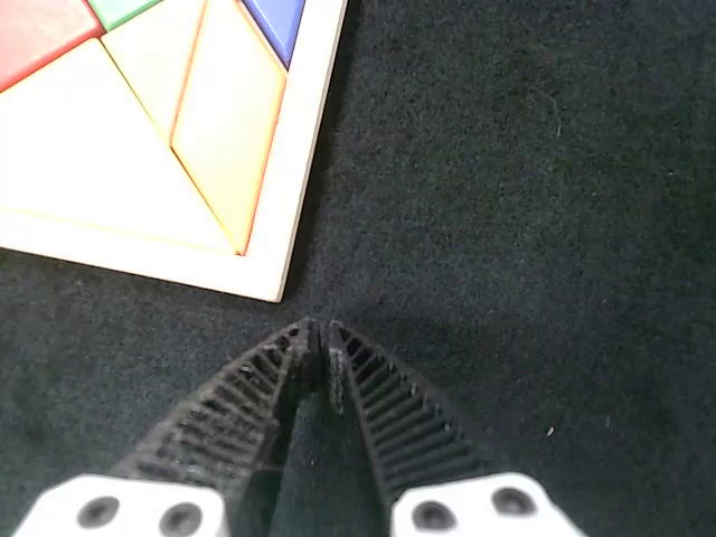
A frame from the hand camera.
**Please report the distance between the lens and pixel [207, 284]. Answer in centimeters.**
That's 13.4 centimeters.

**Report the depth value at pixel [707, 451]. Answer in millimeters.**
Approximately 134 millimeters.

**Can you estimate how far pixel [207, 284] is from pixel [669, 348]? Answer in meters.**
Estimated: 0.124 meters.

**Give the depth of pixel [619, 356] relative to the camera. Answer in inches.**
It's roughly 5.4 inches from the lens.

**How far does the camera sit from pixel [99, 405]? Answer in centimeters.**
Approximately 13.4 centimeters.

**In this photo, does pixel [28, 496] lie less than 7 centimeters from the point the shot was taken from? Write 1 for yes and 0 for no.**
0

